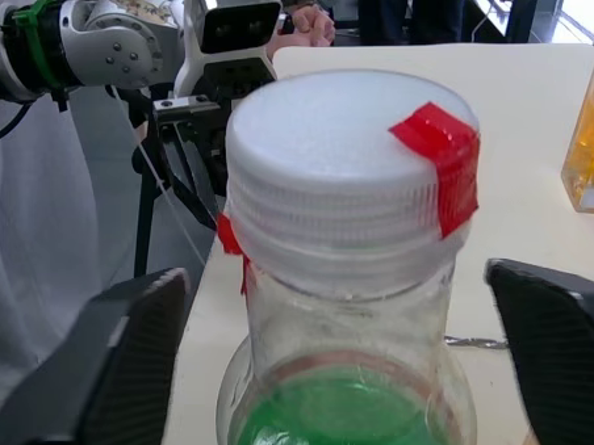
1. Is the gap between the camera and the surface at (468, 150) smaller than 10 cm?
Yes.
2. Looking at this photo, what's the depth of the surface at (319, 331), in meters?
0.090 m.
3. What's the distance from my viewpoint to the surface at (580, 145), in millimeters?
376 mm.
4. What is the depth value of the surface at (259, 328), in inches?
4.0 in.
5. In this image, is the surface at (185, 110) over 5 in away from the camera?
Yes.
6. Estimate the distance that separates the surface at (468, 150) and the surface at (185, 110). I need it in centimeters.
23.6 cm.
